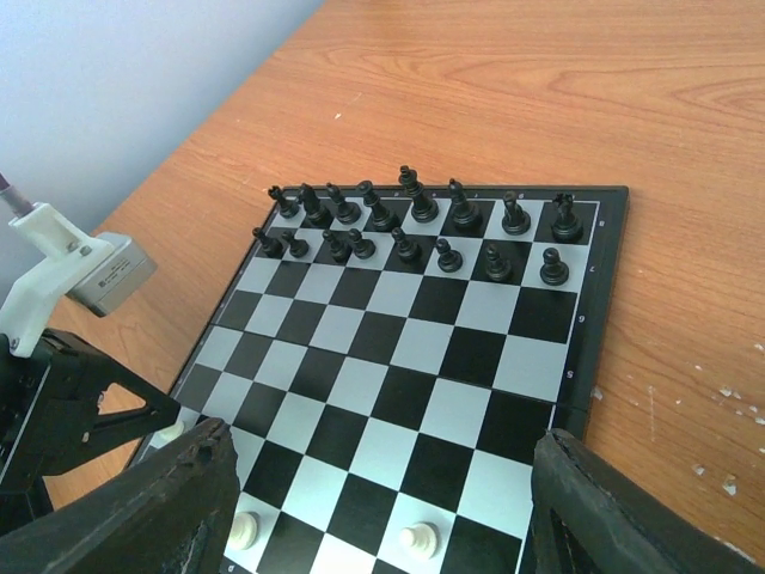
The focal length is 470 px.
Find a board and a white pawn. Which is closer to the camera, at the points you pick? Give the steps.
Board: pixel (389, 391), depth ≈ 26.8 cm
White pawn: pixel (418, 538), depth ≈ 21.5 cm
Compare the depths: 21.5 < 26.8
Closer to the camera: white pawn
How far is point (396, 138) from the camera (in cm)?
42.0
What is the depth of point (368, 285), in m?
0.318
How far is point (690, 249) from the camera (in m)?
0.257
